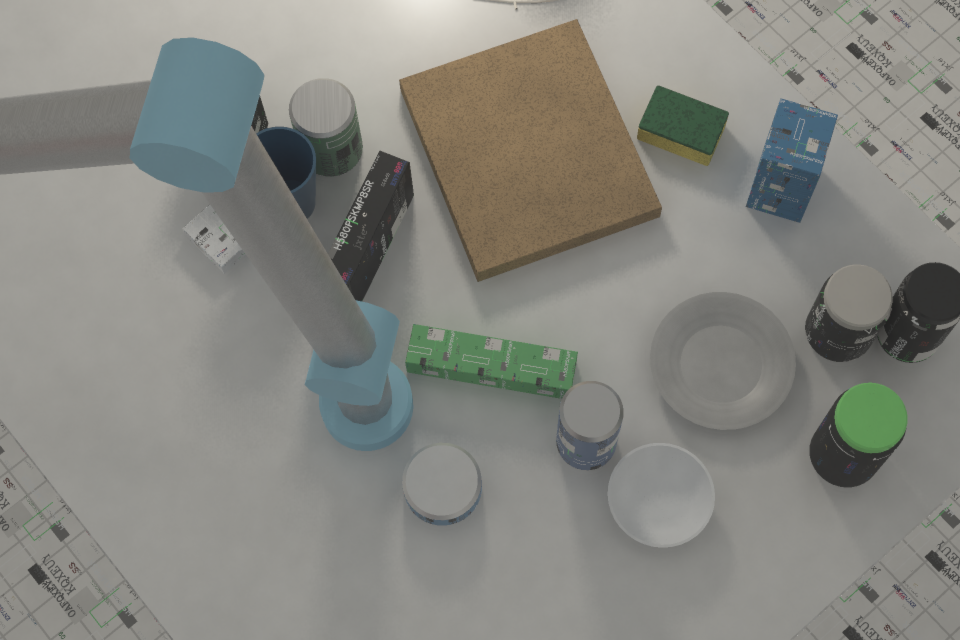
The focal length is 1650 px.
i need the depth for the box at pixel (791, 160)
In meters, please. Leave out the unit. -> 1.77
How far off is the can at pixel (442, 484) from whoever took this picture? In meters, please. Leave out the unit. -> 1.76
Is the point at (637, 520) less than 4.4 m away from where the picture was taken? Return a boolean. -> true
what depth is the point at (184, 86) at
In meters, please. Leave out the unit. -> 1.15
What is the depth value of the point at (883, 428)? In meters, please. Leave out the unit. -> 1.65
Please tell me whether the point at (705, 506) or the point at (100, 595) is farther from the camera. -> point at (100, 595)
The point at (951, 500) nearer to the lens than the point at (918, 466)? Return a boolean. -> false
